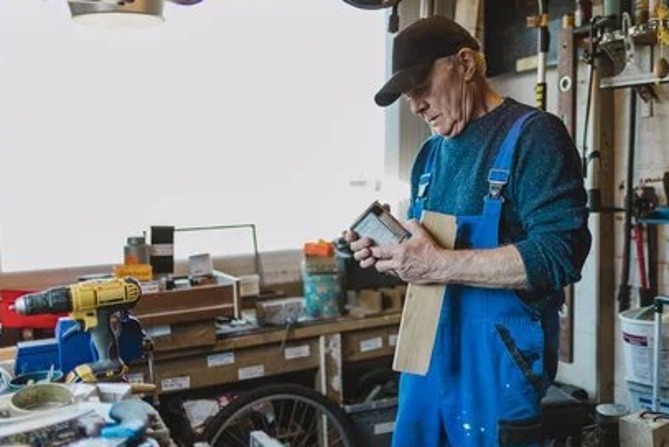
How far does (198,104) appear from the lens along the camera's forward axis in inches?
130

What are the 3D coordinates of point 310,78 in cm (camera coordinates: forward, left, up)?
(358, 12, 77)

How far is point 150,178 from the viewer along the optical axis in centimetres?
322

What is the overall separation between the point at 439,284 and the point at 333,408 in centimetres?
135

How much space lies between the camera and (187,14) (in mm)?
3258

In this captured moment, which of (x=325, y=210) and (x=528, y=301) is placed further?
(x=325, y=210)

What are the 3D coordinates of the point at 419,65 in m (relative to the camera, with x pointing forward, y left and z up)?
(1.66, -0.21, 0.39)

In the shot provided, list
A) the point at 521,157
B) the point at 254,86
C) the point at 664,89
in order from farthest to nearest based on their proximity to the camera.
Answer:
1. the point at 254,86
2. the point at 664,89
3. the point at 521,157

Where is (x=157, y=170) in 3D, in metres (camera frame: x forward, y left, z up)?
(3.24, 0.84, 0.25)

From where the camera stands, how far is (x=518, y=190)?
5.17 feet

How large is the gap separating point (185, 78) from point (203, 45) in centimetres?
19

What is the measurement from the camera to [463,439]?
1.57 m

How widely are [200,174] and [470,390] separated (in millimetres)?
2113

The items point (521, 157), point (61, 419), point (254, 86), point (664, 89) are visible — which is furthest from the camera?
point (254, 86)

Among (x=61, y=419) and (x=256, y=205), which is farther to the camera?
(x=256, y=205)

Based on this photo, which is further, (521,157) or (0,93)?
(0,93)

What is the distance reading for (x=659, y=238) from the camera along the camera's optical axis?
9.52 ft

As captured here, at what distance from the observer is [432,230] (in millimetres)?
1700

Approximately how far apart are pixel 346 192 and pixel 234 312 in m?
1.20

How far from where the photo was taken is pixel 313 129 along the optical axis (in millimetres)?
3614

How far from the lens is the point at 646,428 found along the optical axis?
2092 millimetres

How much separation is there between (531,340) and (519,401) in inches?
5.6

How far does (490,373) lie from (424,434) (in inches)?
9.9
